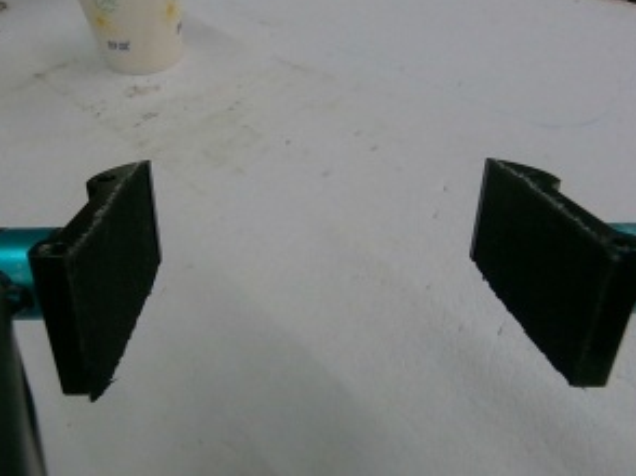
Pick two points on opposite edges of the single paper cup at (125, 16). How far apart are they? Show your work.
True size ≈ 5.6 cm
Opposite edges: (85, 16), (180, 16)
Size in pixels = 180 - 85 = 95 px
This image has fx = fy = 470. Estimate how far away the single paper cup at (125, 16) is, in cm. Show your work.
Depth = focal length · true size / size in pixels = 470 · 5.6 / 95 = 27.7 cm
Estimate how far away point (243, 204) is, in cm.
21.5
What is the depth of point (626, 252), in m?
0.071
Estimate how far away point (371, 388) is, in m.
0.153
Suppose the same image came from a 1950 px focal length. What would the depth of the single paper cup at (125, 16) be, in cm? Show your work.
Depth = focal length · true size / size in pixels = 1950 · 5.6 / 95 = 114.9 cm
